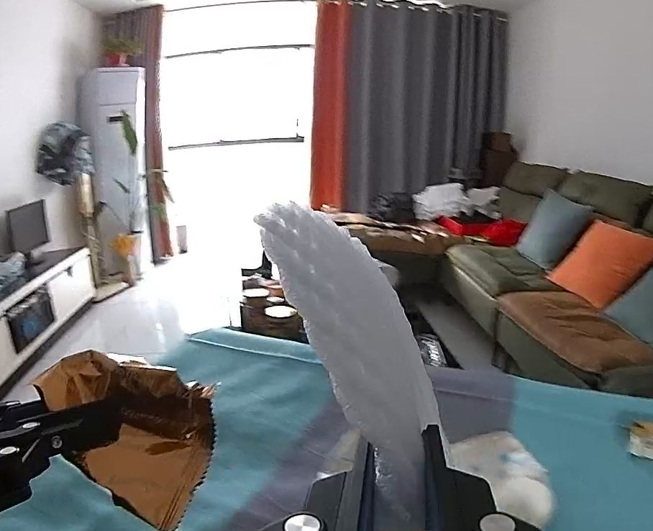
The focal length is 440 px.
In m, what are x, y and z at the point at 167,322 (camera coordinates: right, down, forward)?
(-0.973, 0.316, 2.559)

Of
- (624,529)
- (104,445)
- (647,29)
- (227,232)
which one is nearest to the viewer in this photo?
(104,445)

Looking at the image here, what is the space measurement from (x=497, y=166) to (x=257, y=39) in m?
2.440

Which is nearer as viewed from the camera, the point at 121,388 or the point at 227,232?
the point at 121,388

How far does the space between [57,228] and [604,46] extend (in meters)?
3.903

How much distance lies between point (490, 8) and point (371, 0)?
3.551 ft

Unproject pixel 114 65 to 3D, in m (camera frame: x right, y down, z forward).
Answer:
(-1.795, -1.703, 3.108)

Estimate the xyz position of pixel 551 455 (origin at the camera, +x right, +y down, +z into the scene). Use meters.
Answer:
(0.179, 0.150, 0.298)

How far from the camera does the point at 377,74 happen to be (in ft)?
11.603

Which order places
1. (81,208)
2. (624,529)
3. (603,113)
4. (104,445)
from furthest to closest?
(81,208)
(603,113)
(624,529)
(104,445)

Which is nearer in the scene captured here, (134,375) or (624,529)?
(134,375)

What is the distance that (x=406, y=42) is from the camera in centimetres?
347.1

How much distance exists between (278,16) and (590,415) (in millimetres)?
4169

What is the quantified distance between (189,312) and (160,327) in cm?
24.4

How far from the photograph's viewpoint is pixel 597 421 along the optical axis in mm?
329

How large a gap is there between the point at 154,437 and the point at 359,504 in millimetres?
127

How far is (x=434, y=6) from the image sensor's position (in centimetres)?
339.3

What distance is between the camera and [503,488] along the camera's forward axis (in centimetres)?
22.3

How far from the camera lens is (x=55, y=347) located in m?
2.233

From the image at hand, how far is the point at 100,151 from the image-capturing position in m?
3.053

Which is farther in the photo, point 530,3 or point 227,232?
point 227,232

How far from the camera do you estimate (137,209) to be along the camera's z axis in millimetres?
3341

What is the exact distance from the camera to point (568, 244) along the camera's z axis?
6.279 ft
